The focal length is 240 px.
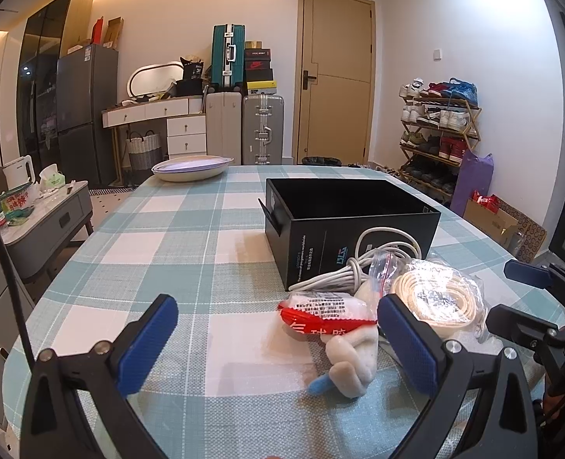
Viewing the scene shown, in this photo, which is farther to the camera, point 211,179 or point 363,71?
point 363,71

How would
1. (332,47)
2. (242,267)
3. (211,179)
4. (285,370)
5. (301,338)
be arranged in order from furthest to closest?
(332,47)
(211,179)
(242,267)
(301,338)
(285,370)

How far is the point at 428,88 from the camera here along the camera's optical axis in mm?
1403

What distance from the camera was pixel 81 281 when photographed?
192 millimetres

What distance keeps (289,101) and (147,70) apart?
154.8 cm

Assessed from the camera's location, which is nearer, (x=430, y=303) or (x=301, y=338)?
(x=430, y=303)

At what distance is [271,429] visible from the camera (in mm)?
104

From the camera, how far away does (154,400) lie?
108 mm

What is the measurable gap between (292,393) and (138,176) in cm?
224.6

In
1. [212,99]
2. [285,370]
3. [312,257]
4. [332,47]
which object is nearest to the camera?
[285,370]

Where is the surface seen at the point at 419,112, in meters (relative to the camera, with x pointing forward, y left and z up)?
(1.435, -1.047, 0.887)

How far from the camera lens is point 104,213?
1.367 meters

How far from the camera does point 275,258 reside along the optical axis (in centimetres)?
26.1

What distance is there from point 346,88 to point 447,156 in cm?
150.2

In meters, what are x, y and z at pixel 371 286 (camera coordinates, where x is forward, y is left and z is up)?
(0.170, -0.068, -0.044)

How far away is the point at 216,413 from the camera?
11.0 cm

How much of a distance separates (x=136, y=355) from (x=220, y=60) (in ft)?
7.007

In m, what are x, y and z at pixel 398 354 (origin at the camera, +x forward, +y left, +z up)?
(0.082, -0.049, -0.053)

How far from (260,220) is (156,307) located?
272mm

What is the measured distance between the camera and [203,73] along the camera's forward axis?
170.7 cm

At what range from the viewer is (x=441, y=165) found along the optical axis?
150.7 centimetres

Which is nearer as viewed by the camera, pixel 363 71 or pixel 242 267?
pixel 242 267

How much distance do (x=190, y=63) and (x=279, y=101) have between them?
85.7 centimetres
